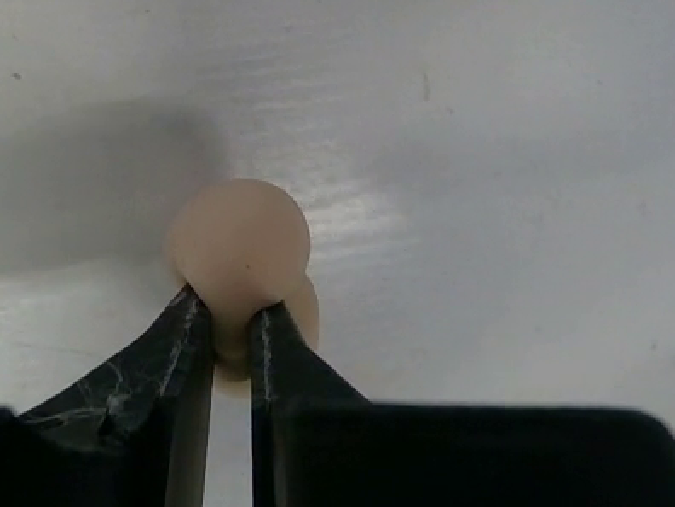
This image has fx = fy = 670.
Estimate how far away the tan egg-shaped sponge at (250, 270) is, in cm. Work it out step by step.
True size ≈ 2.6 cm
Edges: (198, 293), (311, 246)
Size in pixels = √((311 − 198)² + (293 − 246)²) = 122 px
Distance = focal length × true size ÷ size in pixels = 670 × 2.6 ÷ 122 = 14.3 cm
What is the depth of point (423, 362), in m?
0.213
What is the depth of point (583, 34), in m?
0.188
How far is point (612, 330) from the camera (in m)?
0.238
